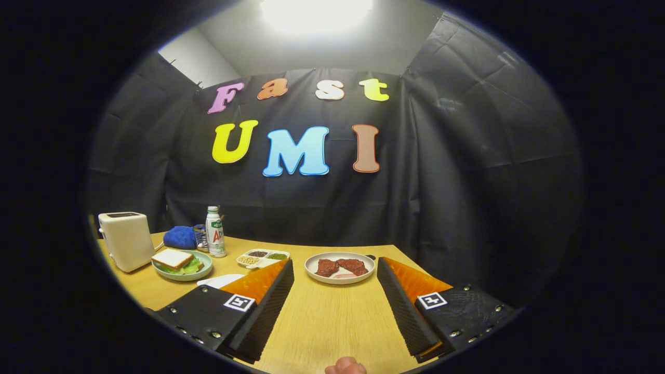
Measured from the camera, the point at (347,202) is 83 centimeters away.
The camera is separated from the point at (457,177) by 63 centimeters.
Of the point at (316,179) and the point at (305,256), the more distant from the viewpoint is the point at (316,179).
